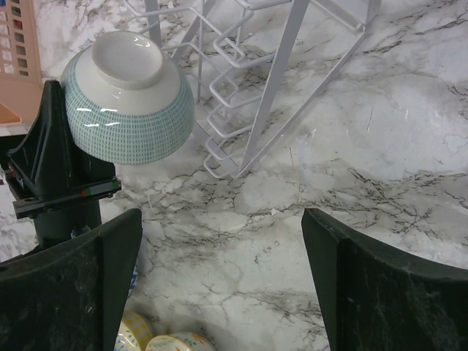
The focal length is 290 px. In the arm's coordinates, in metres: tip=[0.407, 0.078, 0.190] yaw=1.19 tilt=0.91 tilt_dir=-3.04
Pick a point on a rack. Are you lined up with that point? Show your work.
Rack: pixel (235, 142)
Going straight down, the gripper lands at: (311, 177)
Gap right in the image: about -0.091 m
Gap up in the image: about 0.038 m
Image right, in the arm's axes = (cos(yaw), sin(yaw)) = (cos(1.19), sin(1.19)) = (0.372, 0.928)
Image up, in the arm's axes = (-sin(yaw), cos(yaw)) = (-0.928, 0.372)
Move = gap right * image right + gap up * image up = -0.091 * (0.372, 0.928) + 0.038 * (-0.928, 0.372) = (-0.069, -0.070) m
Goal = tip + move = (0.407, 0.078) + (-0.069, -0.070) = (0.338, 0.008) m
Distance to move = sqrt((-0.069)^2 + (-0.070)^2) = 0.098 m
Lined up (within 0.02 m)? 0.098 >= 0.02, so no
